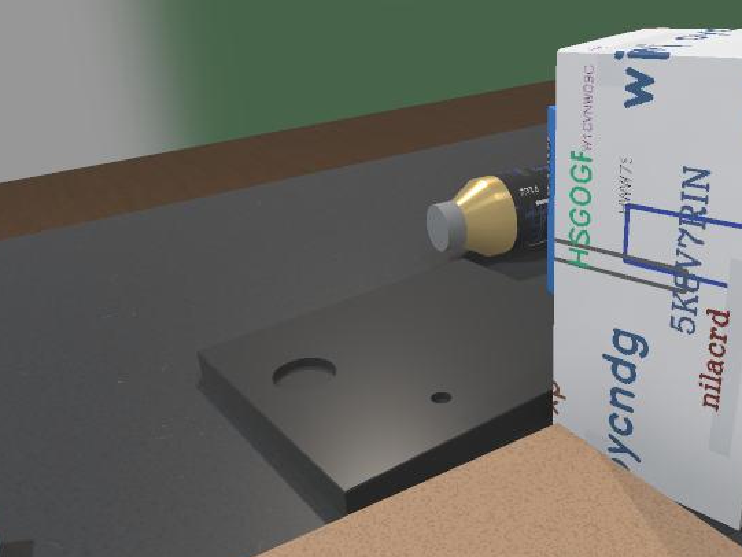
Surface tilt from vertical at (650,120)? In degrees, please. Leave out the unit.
0

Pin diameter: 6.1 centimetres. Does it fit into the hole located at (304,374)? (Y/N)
N.

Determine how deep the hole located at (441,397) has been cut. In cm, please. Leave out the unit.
0.3

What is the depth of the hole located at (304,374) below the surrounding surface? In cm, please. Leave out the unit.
0.4

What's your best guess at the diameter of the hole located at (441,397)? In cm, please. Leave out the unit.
0.9

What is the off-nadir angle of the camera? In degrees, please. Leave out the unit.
67

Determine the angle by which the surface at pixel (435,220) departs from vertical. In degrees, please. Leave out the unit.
0

